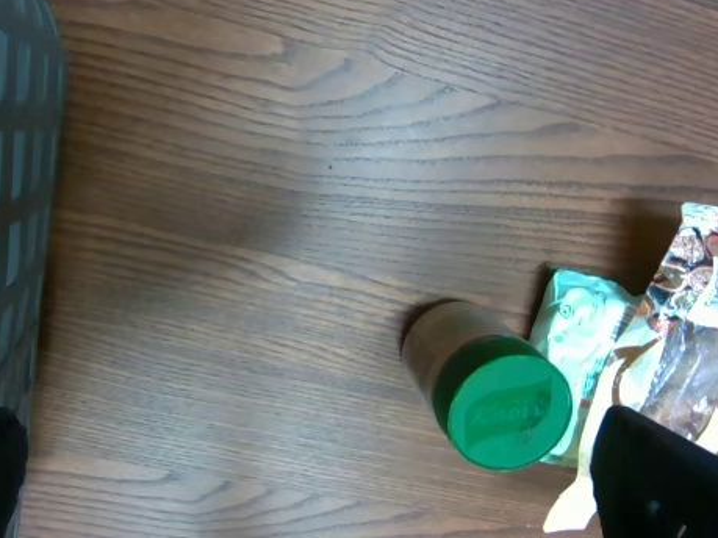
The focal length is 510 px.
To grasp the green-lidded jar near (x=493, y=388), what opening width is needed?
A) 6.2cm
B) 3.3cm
A) 6.2cm
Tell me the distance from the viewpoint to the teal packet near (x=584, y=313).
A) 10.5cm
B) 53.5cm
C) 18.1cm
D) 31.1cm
D) 31.1cm
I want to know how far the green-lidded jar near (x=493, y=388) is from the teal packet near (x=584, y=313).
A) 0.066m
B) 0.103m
B) 0.103m
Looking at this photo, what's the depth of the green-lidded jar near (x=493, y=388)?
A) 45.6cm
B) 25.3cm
B) 25.3cm
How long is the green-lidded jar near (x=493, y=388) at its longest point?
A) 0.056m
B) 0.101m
B) 0.101m
